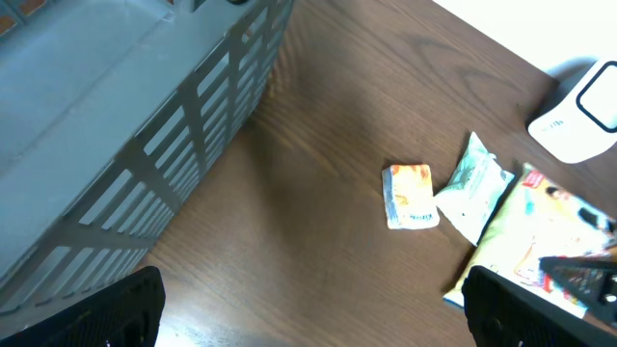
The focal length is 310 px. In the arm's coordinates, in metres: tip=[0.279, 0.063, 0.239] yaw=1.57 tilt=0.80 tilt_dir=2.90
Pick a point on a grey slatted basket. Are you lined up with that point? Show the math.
Grey slatted basket: pixel (97, 183)
Going straight down, the gripper lands at: (252, 278)
Offset right in the picture ~ -0.074 m
Offset up in the picture ~ 0.035 m
Picture right, in the arm's axes = (cos(yaw), sin(yaw)) = (cos(1.57), sin(1.57)) = (0.001, 1.000)
Picture up, in the arm's axes = (-sin(yaw), cos(yaw)) = (-1.000, 0.001)
Move = offset right * picture right + offset up * picture up = -0.074 * (0.001, 1.000) + 0.035 * (-1.000, 0.001) = (-0.035, -0.074) m
Target = tip + move = (0.279, 0.063) + (-0.035, -0.074) = (0.244, -0.011) m
Distance to move = sqrt((-0.035)**2 + (-0.074)**2) = 0.082 m
Lined up (within 0.02 m)? 0.082 >= 0.02, so no
